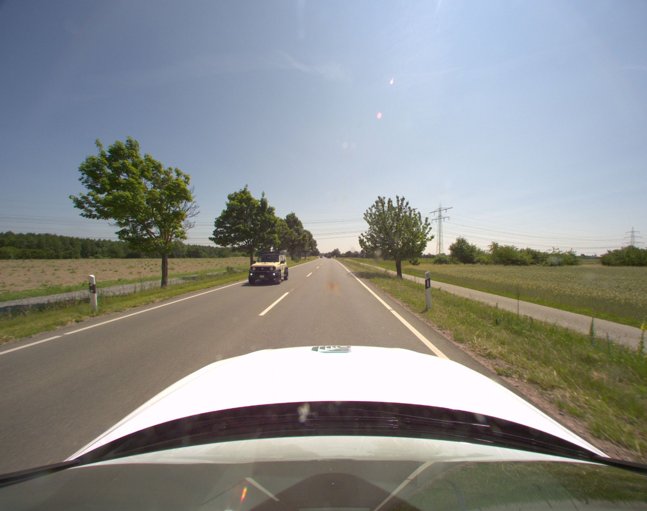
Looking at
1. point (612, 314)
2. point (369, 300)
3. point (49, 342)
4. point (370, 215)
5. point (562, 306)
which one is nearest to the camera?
point (49, 342)

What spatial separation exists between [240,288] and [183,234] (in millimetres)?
5142

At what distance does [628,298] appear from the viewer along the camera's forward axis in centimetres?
1023

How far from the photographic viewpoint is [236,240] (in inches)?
1085

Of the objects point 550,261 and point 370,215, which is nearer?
point 370,215

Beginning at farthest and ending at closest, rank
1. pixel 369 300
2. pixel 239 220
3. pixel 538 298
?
1. pixel 239 220
2. pixel 538 298
3. pixel 369 300

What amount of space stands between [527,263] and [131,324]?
58.3 m

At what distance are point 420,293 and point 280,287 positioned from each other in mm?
6468

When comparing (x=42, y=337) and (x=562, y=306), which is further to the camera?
(x=562, y=306)

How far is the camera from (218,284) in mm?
13310

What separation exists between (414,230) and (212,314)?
17281 millimetres

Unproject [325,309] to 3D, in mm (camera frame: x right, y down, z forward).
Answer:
(-59, 1552, 6936)

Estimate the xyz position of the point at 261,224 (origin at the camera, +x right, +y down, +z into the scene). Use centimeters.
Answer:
(-735, -319, 2676)

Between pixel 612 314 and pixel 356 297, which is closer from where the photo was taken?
pixel 356 297

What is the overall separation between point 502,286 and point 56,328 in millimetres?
22331

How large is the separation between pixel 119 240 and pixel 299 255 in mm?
60805

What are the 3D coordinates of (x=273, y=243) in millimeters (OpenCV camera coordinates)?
(-6273, -1223, 27870)

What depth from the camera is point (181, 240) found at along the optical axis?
15.0m

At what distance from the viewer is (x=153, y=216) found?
13.3 metres

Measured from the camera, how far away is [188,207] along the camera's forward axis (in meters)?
13.9

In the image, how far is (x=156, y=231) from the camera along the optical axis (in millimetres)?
14861

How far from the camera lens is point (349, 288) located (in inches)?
447

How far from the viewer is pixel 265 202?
2756 cm
